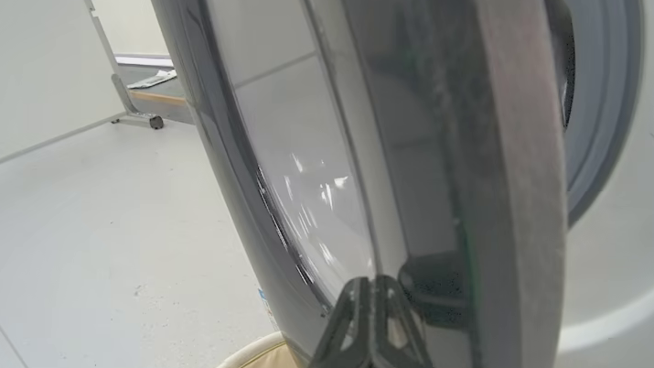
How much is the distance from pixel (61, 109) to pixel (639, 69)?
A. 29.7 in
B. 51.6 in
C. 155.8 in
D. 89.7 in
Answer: D
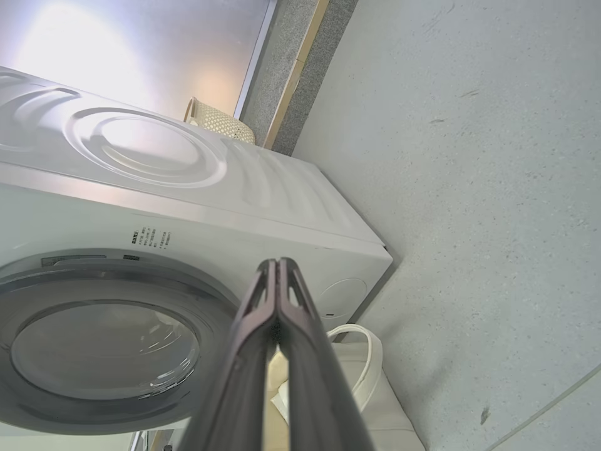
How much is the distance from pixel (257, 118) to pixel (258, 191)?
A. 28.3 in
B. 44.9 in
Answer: A
